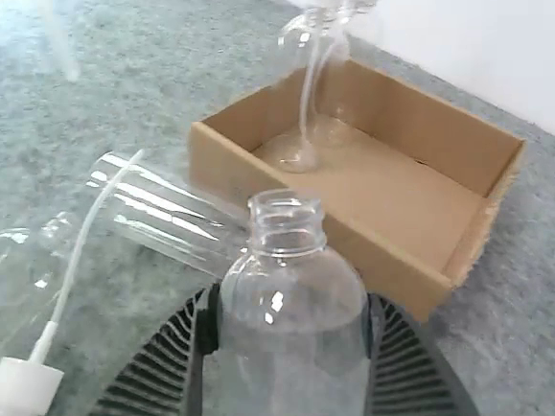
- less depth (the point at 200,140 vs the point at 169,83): the point at 200,140
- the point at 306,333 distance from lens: 4.4 inches
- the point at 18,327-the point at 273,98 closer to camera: the point at 18,327
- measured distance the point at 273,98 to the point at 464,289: 6.9 inches
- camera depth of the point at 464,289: 10.0 inches
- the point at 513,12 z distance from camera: 14.7 inches
